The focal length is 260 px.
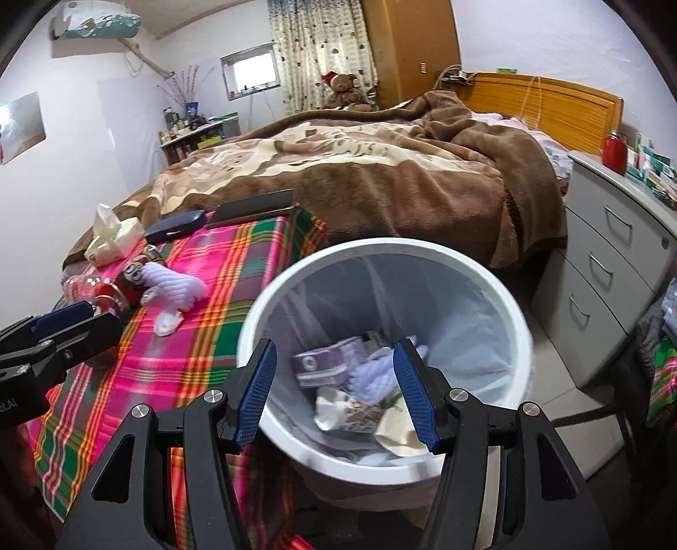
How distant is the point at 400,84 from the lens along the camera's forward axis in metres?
1.421

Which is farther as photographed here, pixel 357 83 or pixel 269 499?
pixel 357 83

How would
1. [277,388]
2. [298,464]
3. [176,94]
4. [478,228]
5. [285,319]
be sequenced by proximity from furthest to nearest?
1. [176,94]
2. [478,228]
3. [285,319]
4. [277,388]
5. [298,464]

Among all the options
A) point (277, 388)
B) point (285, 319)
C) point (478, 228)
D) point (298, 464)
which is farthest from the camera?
point (478, 228)

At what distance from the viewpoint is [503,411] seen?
67 millimetres

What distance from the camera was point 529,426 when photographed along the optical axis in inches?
2.10

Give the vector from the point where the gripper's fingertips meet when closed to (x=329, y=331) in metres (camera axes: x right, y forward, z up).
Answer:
(-0.004, 0.190, -0.026)

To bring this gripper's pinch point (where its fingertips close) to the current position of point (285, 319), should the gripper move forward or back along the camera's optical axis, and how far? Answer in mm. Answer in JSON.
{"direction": "forward", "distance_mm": 126}

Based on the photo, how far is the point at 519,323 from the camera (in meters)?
0.170

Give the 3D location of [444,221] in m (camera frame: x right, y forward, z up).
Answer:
(0.256, 0.550, 0.138)

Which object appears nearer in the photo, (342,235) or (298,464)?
(298,464)

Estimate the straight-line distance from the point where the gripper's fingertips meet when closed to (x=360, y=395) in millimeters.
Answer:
123

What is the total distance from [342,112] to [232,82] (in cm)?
159.2

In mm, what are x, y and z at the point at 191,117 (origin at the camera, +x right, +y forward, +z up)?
(-1413, 1959, 1646)

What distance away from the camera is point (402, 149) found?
614mm

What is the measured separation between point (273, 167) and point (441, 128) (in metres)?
0.636

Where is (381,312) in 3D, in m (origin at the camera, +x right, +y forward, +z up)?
(0.061, 0.325, -0.040)

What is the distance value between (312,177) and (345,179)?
8.2cm

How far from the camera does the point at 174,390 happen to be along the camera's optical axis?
0.181m

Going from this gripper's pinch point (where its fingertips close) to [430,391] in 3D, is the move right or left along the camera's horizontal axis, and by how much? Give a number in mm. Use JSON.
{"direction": "right", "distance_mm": 32}

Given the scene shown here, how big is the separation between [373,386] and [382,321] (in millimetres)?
120

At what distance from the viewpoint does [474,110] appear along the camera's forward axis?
120.3 cm

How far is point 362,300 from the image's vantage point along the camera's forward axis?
316 millimetres

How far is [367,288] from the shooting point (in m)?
0.306

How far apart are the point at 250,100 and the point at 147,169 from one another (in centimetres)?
120.3

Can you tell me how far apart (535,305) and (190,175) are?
142.2 cm

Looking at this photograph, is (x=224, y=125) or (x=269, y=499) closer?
(x=269, y=499)
